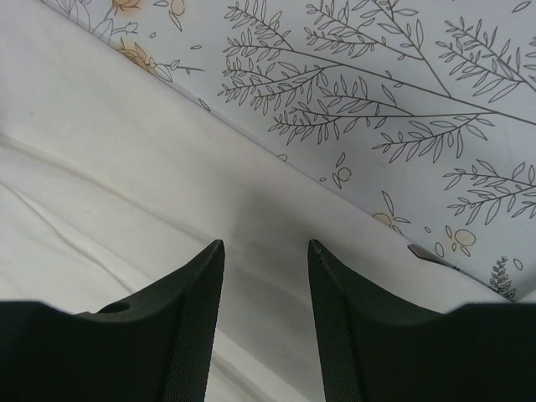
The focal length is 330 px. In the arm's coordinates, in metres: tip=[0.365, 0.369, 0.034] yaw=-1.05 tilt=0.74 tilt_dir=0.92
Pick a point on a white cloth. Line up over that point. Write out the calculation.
White cloth: at (121, 177)
Where the gripper would land: (275, 237)
Offset right in the picture ≈ -0.091 m
Offset up in the picture ≈ 0.026 m
Picture right, in the arm's axes = (cos(yaw), sin(yaw)) = (cos(-1.05), sin(-1.05)) = (0.498, -0.867)
Picture up, in the arm's axes = (-sin(yaw), cos(yaw)) = (0.867, 0.498)
Move = offset right × picture right + offset up × picture up = -0.091 × (0.498, -0.867) + 0.026 × (0.867, 0.498) = (-0.023, 0.092) m
New position = tip + move = (0.365, 0.369) + (-0.023, 0.092) = (0.342, 0.461) m
Distance to move = √((-0.023)² + 0.092²) = 0.095 m
Lined up before the move (within 0.02 m)? 0.095 ≥ 0.02, so no
